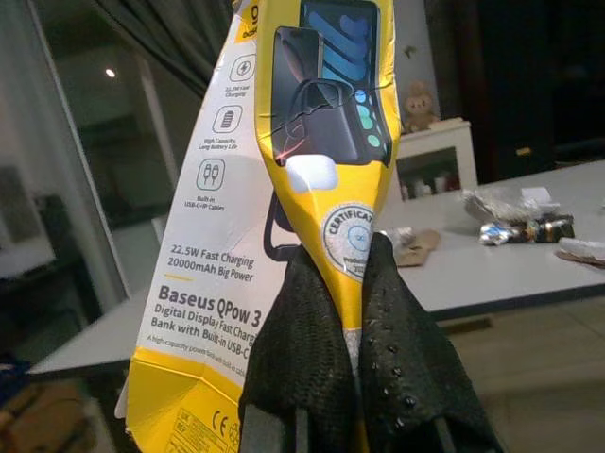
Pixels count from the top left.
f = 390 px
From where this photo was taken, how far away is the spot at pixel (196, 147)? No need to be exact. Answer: 145 millimetres or so.
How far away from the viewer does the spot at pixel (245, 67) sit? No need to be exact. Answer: Close to 142 millimetres.
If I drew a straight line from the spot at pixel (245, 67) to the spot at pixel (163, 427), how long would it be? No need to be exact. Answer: Somewhere around 133 millimetres.
